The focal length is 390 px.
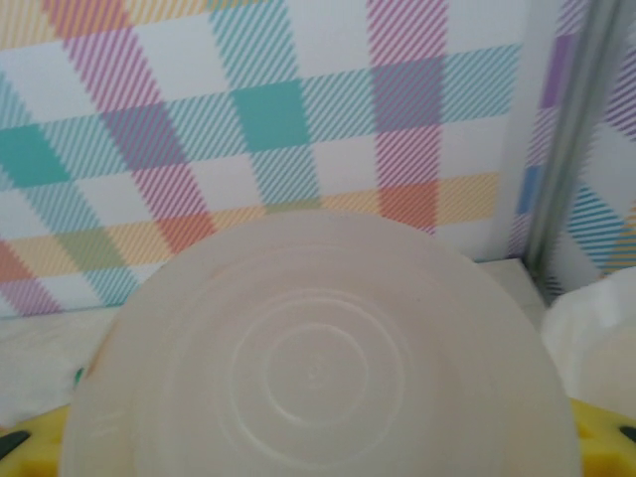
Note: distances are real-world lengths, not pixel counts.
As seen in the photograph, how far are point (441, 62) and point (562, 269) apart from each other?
1.218ft

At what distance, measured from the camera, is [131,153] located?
1.758 feet

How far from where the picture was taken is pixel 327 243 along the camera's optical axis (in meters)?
0.081

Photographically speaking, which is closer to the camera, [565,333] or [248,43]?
[565,333]

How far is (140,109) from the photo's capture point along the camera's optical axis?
0.496m

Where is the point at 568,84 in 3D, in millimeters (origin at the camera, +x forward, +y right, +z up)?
(473, 313, 190)

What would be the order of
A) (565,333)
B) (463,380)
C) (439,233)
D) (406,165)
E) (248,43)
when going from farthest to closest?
(439,233) → (406,165) → (248,43) → (565,333) → (463,380)

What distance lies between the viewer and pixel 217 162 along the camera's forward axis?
0.547 metres

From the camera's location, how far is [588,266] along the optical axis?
0.533 meters

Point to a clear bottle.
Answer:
[318,368]

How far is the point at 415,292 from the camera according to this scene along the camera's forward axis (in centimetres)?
7.4

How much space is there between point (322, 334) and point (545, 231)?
639 mm

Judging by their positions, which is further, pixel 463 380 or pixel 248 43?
pixel 248 43

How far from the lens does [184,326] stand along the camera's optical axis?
7.3 centimetres

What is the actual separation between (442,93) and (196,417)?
511 millimetres

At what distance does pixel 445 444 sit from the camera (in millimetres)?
60

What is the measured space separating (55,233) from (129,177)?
7.21 inches

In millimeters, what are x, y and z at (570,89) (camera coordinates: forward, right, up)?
(473, 315, 183)
